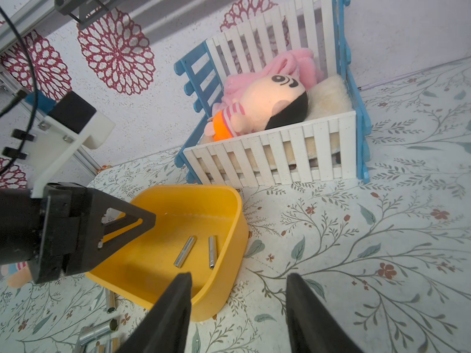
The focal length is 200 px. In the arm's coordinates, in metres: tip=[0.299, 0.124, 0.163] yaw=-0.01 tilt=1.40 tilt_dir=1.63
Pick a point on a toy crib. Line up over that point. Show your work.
Toy crib: at (220, 163)
Where the gripper would land: below the image
Gap right in the image ≈ -0.067 m
Gap up in the image ≈ 0.246 m
Image right, in the arm's axes = (cos(yaw), sin(yaw)) = (cos(-0.01), sin(-0.01)) = (1.000, -0.010)
Image up, in the arm's axes = (-sin(yaw), cos(yaw)) = (0.010, 1.000)
Move = gap right × image right + gap up × image up = -0.067 × (1.000, -0.010) + 0.246 × (0.010, 1.000) = (-0.065, 0.247) m
New position = tip + move = (0.299, 0.124) + (-0.065, 0.247) = (0.234, 0.371) m
Length of the move = √((-0.065)² + 0.247²) = 0.255 m
Lined up to begin with (within 0.02 m)? 0.255 ≥ 0.02, so no
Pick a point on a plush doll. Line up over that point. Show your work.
Plush doll: at (272, 104)
Where the gripper would land: below the image
Gap right in the image ≈ 0.045 m
Gap up in the image ≈ 0.254 m
Image right, in the arm's axes = (cos(yaw), sin(yaw)) = (cos(-0.01), sin(-0.01)) = (1.000, -0.010)
Image up, in the arm's axes = (-sin(yaw), cos(yaw)) = (0.010, 1.000)
Move = gap right × image right + gap up × image up = 0.045 × (1.000, -0.010) + 0.254 × (0.010, 1.000) = (0.048, 0.254) m
New position = tip + move = (0.299, 0.124) + (0.048, 0.254) = (0.347, 0.378) m
Length of the move = √(0.048² + 0.254²) = 0.258 m
Lined up to begin with (within 0.02 m)? 0.258 ≥ 0.02, so no
